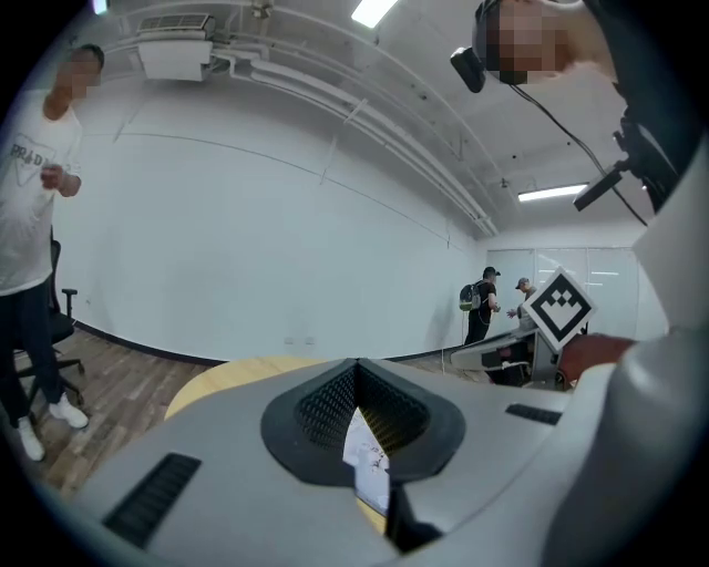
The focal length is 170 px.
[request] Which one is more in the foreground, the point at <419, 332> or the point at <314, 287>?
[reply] the point at <314, 287>
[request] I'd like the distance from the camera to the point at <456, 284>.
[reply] 3.15m
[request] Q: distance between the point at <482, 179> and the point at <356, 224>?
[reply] 3.11m
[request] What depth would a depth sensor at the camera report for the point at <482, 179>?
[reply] 2.70m
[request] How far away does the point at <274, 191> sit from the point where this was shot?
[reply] 1.46m
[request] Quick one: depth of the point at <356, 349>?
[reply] 2.02m
